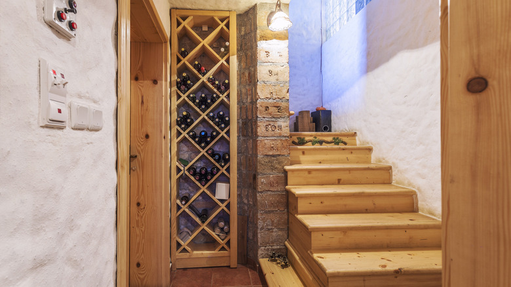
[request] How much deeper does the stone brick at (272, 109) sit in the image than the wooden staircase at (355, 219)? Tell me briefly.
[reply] 1.3 ft behind.
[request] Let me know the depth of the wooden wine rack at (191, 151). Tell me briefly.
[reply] Around 8.0 ft.
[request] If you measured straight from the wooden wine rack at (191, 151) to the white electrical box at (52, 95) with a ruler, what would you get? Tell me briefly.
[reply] 5.2 ft or so.
